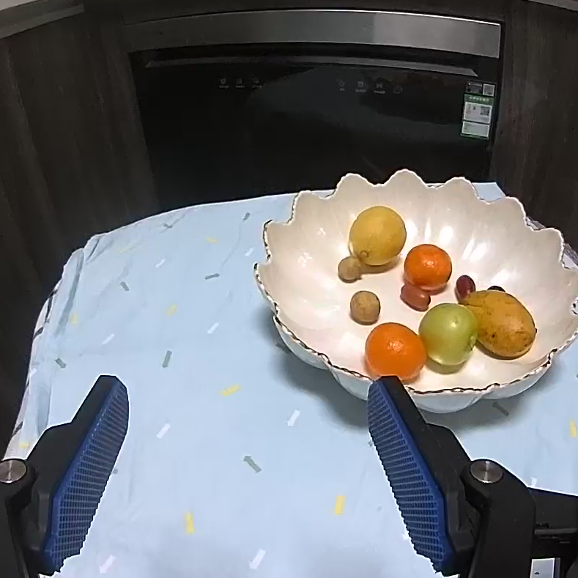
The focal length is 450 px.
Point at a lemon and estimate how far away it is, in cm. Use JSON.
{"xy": [376, 230], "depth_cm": 40.0}
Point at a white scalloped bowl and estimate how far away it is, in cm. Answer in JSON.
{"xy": [491, 243], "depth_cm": 40.1}
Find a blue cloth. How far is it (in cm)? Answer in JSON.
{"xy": [246, 574], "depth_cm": 22.2}
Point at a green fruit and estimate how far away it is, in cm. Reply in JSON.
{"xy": [450, 326], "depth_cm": 30.4}
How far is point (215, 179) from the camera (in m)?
0.782
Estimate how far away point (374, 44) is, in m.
0.544
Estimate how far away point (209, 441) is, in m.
0.303
